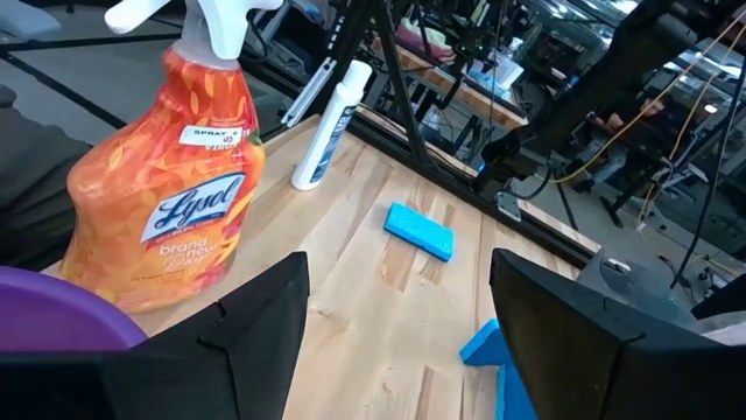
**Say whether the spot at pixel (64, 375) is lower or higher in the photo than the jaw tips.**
lower

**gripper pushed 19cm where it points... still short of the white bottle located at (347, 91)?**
yes

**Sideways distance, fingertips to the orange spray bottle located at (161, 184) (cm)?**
13.8 left

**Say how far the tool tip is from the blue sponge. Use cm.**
44.2

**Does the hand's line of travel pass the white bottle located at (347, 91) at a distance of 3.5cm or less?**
no

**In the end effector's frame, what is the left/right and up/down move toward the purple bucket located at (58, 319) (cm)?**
13.5 left, 3.9 down

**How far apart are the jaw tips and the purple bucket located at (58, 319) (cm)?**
14.4

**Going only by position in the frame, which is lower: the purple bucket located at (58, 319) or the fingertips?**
the purple bucket located at (58, 319)

